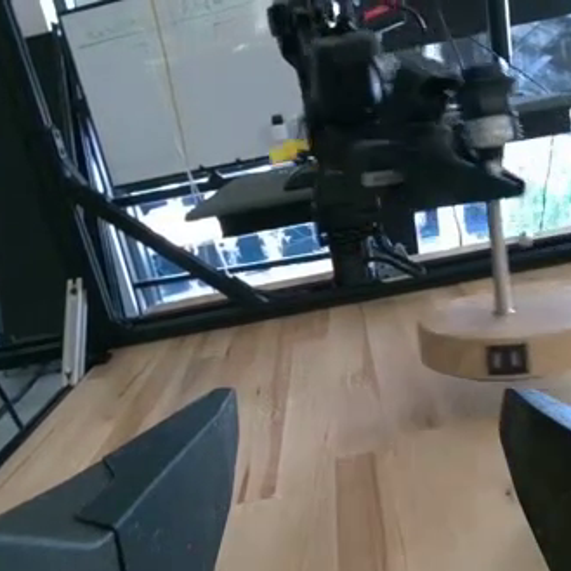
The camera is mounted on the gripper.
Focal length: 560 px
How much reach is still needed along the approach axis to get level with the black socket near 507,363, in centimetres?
27.3

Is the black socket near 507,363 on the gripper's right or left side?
right

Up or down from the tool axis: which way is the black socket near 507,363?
down

